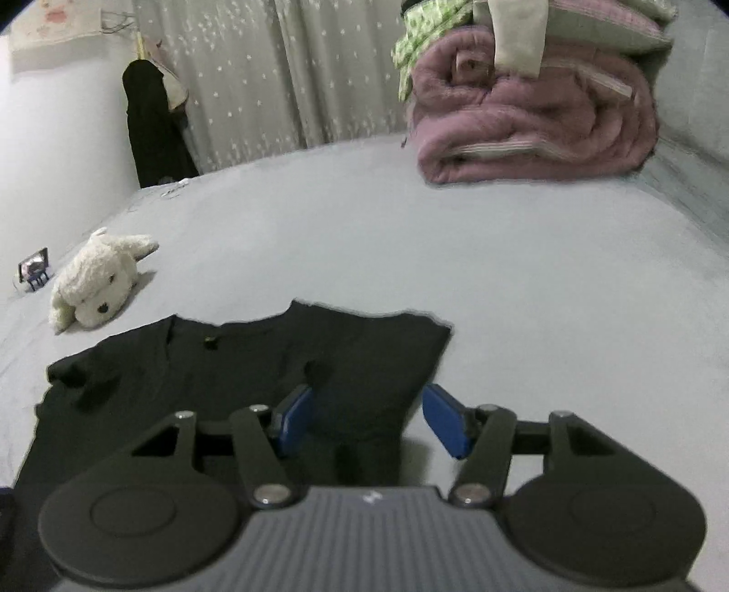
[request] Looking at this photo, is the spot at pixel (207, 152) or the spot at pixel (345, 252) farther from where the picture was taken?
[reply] spot at pixel (207, 152)
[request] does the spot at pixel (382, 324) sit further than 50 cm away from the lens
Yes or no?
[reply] No.
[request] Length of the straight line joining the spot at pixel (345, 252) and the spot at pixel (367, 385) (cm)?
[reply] 23.5
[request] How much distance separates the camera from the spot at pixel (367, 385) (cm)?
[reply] 23.4
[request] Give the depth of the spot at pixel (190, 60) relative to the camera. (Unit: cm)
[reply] 164.3
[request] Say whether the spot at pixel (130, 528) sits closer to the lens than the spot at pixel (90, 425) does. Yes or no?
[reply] Yes.
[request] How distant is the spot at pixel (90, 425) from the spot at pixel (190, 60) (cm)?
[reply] 256.5
